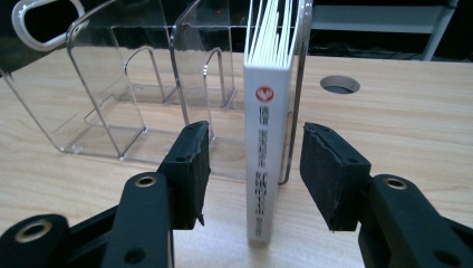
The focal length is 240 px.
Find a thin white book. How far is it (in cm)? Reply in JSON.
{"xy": [261, 65], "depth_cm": 8.5}
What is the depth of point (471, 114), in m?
0.26
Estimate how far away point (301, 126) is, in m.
0.26
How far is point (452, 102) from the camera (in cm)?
27.6
